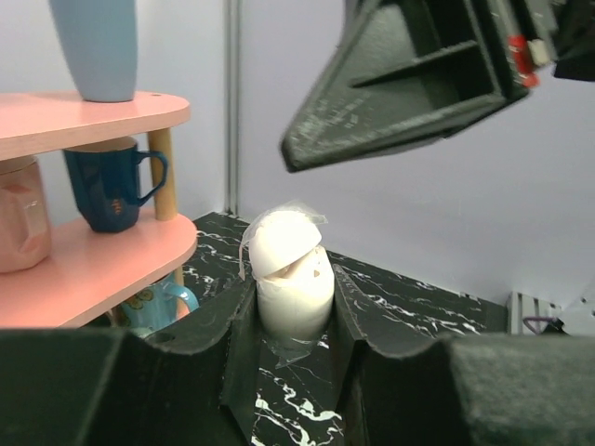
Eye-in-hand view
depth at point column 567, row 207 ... 66.0 cm
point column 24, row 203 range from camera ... 32.5 cm
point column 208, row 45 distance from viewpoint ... 80.8 cm
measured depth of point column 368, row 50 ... 13.0 cm
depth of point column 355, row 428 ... 9.3 cm
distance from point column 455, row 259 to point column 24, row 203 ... 76.1 cm
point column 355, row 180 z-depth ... 82.7 cm
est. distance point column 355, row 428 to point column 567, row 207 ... 74.9 cm
